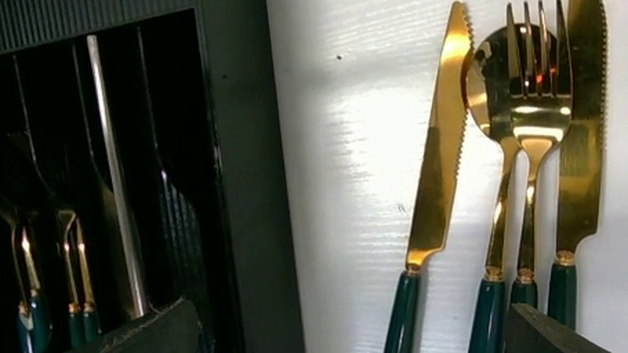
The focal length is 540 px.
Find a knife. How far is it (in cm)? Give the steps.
Location: (435, 193)
Edge pixels: (413, 215), (448, 222)
Apparent span = sqrt((448 - 413)**2 + (222 - 215)**2) = 36 px
Physical span ~ 1.6 cm
Distance = focal length * physical span / apparent span = 540 * 1.6 / 36 = 24.0 cm
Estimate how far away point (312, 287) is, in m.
0.275
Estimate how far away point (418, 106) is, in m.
0.236
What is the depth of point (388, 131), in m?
0.244
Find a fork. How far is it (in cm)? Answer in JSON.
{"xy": [540, 86], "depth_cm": 20.7}
